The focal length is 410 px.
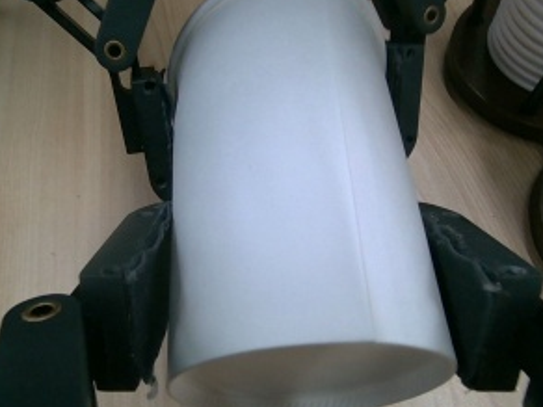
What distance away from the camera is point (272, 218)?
0.068 metres

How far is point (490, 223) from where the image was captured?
0.185 m

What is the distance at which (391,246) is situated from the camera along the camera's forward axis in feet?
0.228

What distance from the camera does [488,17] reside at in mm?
225

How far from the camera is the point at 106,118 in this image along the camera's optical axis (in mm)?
241

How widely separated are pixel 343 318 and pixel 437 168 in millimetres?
162

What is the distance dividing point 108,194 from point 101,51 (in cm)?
12.4

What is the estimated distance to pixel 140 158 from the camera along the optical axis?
0.224 m

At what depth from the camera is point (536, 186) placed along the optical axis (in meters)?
0.185

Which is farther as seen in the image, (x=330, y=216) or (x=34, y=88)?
(x=34, y=88)

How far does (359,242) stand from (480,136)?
0.563 feet

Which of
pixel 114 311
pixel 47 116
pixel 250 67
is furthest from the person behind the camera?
pixel 47 116

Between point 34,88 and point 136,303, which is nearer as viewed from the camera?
point 136,303

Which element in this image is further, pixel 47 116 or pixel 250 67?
pixel 47 116

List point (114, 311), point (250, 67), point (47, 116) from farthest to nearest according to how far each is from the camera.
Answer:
point (47, 116), point (250, 67), point (114, 311)

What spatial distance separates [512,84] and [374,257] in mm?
186

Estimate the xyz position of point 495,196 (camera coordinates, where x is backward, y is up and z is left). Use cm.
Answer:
(-19.2, 0.3, -10.4)

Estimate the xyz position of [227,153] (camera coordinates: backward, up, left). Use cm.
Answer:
(-7.8, 1.0, 0.8)

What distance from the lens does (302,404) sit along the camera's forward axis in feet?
0.281

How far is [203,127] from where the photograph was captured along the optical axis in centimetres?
8.4

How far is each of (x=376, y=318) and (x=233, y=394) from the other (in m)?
0.037

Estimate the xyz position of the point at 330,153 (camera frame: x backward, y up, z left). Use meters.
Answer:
(-0.074, 0.009, -0.011)
